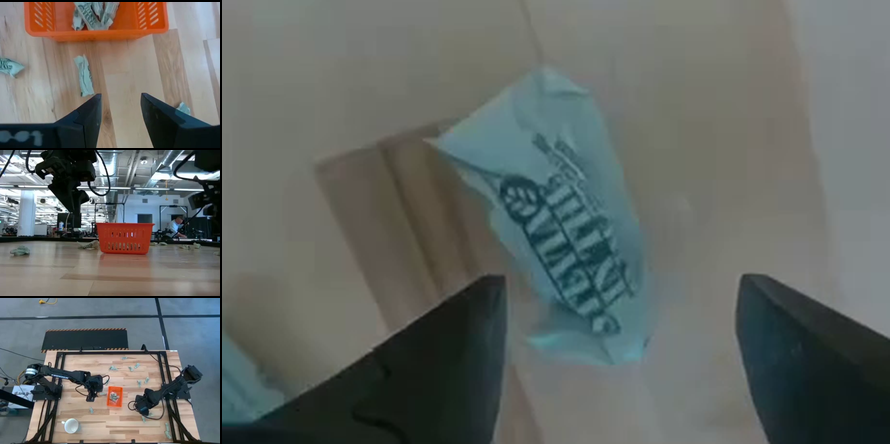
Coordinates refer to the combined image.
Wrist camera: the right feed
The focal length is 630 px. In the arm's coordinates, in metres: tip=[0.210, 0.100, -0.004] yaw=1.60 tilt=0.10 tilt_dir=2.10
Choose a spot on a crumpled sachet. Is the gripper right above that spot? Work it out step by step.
Crumpled sachet: pixel (562, 226)
Going straight down, the gripper lands at: (622, 295)
Error right in the image ≈ -0.010 m
Error up in the image ≈ 0.012 m
Image right, in the arm's axes = (cos(yaw), sin(yaw)) = (cos(1.60), sin(1.60)) = (-0.029, 1.000)
Image up, in the arm's axes = (-sin(yaw), cos(yaw)) = (-1.000, -0.029)
Move = error right × image right + error up × image up = -0.010 × (-0.029, 1.000) + 0.012 × (-1.000, -0.029) = (-0.012, -0.010) m
Target = tip + move = (0.210, 0.100) + (-0.012, -0.010) = (0.198, 0.090) m
Length of the move = √((-0.012)² + (-0.010)²) = 0.016 m
Lined up (within 0.02 m)? 0.016 < 0.02, so yes
